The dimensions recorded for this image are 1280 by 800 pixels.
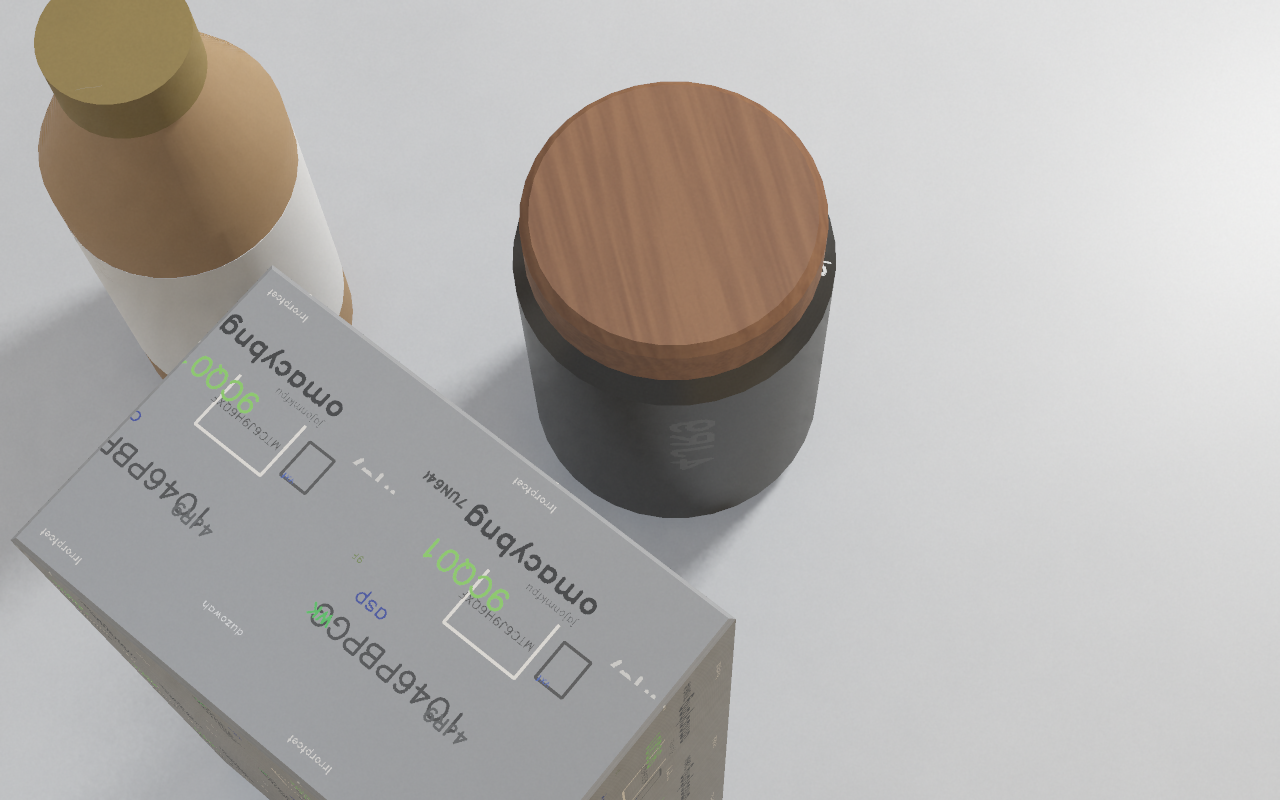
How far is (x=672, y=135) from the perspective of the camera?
0.425m

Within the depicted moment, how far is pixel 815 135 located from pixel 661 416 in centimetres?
13.1

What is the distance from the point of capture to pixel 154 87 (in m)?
0.392

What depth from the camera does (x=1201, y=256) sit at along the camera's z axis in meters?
0.519

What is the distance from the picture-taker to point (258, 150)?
42.5 cm

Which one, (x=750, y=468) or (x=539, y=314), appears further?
(x=750, y=468)

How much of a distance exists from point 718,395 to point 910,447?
92mm

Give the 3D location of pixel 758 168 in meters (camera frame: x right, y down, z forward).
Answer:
(0.024, -0.046, 0.421)

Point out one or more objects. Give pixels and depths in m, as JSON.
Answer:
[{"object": "bottle", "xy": [175, 169], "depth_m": 0.413}]

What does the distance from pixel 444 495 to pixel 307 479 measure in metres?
0.022

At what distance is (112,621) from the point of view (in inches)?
12.60

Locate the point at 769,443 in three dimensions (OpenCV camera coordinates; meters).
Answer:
(0.029, 0.010, 0.465)

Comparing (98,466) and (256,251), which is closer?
(98,466)

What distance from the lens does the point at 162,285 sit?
440 millimetres

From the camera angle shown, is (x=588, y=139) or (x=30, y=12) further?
(x=30, y=12)

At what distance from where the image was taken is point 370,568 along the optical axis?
0.322 m

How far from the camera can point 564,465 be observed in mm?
494

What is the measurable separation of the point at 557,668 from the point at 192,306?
16.9 cm
